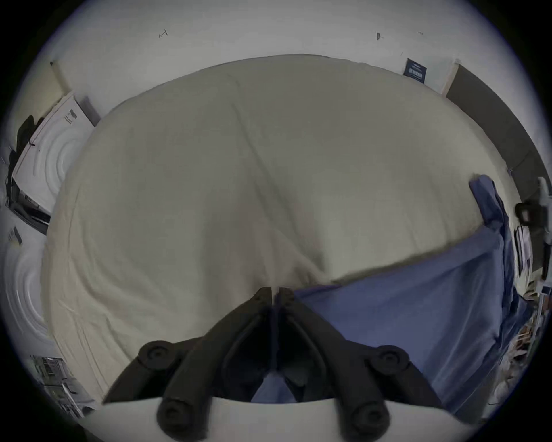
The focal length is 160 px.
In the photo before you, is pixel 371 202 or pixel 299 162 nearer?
pixel 371 202

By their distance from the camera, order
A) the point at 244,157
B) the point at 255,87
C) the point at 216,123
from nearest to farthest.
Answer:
the point at 244,157, the point at 216,123, the point at 255,87

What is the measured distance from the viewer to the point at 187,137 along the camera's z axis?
197 millimetres

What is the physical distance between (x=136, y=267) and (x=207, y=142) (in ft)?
0.574

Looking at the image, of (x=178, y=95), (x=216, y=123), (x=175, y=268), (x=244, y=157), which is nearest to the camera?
(x=175, y=268)

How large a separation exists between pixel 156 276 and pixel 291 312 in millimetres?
134

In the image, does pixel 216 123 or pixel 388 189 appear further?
pixel 216 123

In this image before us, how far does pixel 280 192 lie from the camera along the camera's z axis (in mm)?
152

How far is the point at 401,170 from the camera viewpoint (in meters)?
0.161

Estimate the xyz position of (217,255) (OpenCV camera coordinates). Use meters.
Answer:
(-0.050, 0.029, 0.133)

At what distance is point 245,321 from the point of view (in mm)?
71

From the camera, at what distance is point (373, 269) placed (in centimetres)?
12.6

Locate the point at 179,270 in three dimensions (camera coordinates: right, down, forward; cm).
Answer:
(-8.9, 4.4, 12.8)

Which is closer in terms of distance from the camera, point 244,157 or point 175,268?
point 175,268

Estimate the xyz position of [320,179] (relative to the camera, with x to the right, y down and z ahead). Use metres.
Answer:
(0.045, -0.043, 0.157)

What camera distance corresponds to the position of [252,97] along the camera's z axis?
23.5cm

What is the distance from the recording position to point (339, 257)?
0.419 ft

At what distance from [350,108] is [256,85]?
201 mm

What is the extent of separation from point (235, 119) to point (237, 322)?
24.5cm

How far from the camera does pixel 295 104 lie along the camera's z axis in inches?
8.58

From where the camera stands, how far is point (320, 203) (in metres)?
0.147

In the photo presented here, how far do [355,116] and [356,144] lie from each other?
3.01 inches
